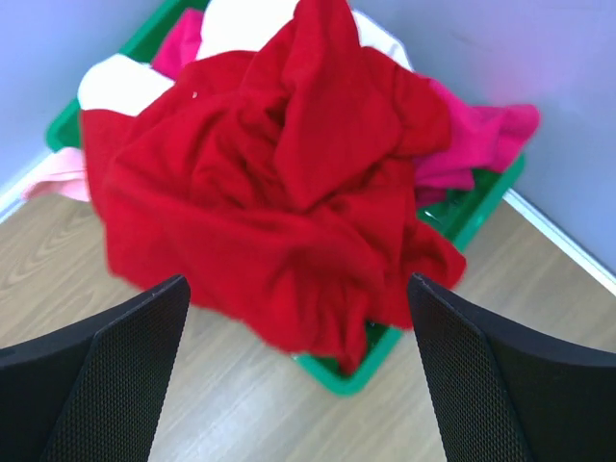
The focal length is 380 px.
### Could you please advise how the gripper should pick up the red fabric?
Pinch a raised fold and lift gently.

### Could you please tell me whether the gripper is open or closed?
The gripper is open.

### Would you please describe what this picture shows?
Two dark gripper fingers are in front of a pile of red, white and pink fabric in a green tray on a wood-look surface.

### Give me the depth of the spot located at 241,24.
roughly 10.7 inches

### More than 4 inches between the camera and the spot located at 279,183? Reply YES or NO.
YES

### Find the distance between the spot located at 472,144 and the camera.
roughly 11.4 inches

